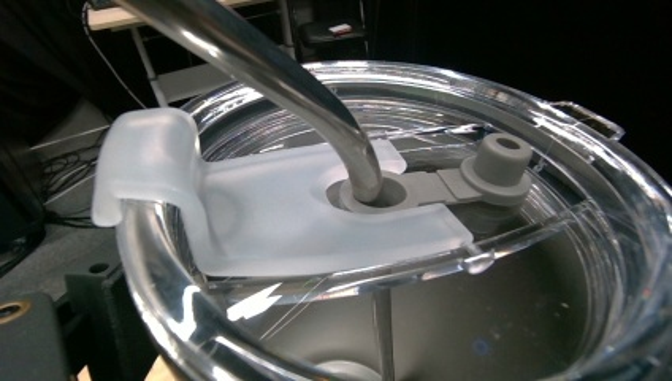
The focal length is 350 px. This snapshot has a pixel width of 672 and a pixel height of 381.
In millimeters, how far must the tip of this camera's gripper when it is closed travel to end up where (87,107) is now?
2269

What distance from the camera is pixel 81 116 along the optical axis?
1.88 meters

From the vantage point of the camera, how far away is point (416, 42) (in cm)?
139.7

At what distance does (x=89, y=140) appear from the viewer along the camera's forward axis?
192.8 centimetres

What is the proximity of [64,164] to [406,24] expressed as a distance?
6.068 ft

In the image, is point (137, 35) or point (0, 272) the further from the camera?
point (137, 35)

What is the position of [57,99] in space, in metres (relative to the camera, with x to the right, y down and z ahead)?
(-1.446, -0.475, 1.772)

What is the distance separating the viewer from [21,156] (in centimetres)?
148.5

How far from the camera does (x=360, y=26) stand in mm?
2080

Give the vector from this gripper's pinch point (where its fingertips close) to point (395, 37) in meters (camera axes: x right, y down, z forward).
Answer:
(0.253, -0.687, 1.407)

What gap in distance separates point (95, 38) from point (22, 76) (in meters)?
0.40

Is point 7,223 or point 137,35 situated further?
point 137,35

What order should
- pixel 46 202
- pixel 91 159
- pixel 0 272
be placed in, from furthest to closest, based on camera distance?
pixel 91 159, pixel 46 202, pixel 0 272

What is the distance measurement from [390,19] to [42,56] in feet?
5.24

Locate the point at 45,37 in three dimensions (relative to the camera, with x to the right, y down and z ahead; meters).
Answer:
(-1.310, -0.690, 1.538)

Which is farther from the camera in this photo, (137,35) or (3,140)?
(137,35)

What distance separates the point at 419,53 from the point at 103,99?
1600 mm

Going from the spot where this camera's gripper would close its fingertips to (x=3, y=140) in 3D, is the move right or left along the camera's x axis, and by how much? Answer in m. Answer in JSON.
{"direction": "left", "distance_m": 1.339}

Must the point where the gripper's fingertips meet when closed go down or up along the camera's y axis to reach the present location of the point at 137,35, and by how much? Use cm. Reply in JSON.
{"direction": "up", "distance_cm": 72.7}

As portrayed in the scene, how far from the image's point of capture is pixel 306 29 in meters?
2.12

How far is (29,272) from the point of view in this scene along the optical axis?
4.115 feet

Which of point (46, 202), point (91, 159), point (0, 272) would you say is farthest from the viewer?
point (91, 159)

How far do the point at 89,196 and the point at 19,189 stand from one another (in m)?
0.29

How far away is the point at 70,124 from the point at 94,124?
109mm

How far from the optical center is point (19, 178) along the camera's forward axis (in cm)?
133.7

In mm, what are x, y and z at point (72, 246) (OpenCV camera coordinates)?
(-1038, 220, 1341)

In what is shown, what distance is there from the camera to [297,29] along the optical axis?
2129 millimetres
